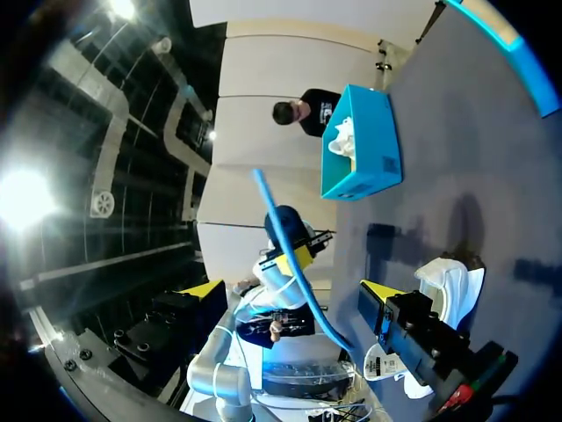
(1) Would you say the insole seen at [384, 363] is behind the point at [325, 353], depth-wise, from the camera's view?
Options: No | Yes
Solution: No
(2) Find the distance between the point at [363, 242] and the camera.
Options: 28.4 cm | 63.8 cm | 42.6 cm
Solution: 63.8 cm
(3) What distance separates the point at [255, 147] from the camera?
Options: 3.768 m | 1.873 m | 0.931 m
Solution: 1.873 m
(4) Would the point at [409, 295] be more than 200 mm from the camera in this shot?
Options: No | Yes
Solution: No
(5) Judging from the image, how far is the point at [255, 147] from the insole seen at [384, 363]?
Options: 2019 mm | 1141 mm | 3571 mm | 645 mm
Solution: 2019 mm
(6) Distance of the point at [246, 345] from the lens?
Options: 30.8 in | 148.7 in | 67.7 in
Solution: 67.7 in
